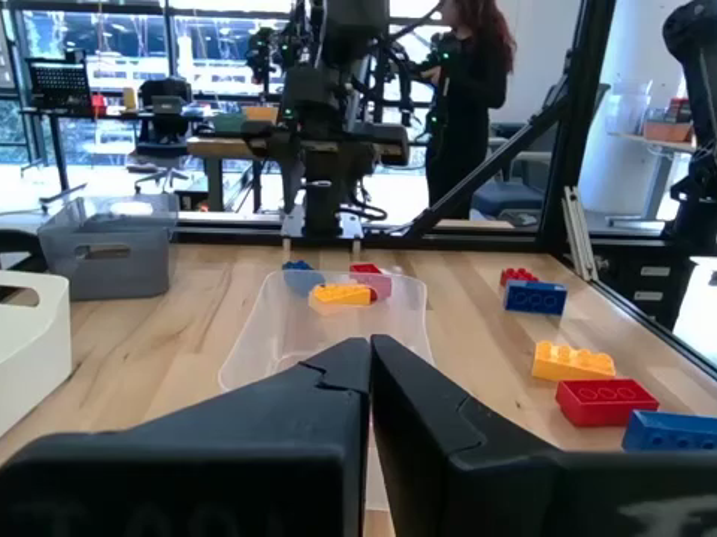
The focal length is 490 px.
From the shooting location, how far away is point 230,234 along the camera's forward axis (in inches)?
29.48

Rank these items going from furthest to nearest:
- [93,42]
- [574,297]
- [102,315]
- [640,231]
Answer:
[93,42]
[640,231]
[574,297]
[102,315]

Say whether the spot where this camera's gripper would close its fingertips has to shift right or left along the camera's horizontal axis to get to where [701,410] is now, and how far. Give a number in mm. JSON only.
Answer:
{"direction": "right", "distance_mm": 286}

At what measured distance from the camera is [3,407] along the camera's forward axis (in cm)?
31.1

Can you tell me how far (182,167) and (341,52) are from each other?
322.3 centimetres

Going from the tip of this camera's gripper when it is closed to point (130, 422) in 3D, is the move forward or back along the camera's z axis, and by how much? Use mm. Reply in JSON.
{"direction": "forward", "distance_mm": 240}

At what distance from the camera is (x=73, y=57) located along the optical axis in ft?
11.045

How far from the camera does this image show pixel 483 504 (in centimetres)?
4.8

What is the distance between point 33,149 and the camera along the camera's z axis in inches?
163.70

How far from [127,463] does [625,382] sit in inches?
17.80

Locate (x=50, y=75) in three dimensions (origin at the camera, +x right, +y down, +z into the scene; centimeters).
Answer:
(-227.9, -142.9, 338.7)

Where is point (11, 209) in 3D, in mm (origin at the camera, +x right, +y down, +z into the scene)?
(-2560, -435, 3352)

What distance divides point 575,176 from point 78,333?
2.324 feet

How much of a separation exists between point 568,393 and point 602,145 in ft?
13.435

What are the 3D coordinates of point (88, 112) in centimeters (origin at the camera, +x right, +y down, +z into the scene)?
(-203.6, -117.7, 348.7)

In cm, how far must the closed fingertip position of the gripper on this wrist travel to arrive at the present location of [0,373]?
31.2

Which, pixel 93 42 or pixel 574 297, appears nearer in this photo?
pixel 574 297

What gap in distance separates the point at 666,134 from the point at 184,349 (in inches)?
167.52

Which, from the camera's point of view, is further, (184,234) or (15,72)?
(15,72)

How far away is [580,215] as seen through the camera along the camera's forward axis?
2.468 feet

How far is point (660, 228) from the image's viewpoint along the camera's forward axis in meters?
0.876

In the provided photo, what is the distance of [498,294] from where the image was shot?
631 mm

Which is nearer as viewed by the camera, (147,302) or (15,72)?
(147,302)

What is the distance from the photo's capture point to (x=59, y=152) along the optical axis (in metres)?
3.923

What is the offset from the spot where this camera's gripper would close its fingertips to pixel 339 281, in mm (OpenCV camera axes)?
(-27, -4, 492)

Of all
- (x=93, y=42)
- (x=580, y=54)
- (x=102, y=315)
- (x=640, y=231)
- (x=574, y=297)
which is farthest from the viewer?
(x=93, y=42)

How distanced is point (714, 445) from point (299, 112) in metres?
0.445
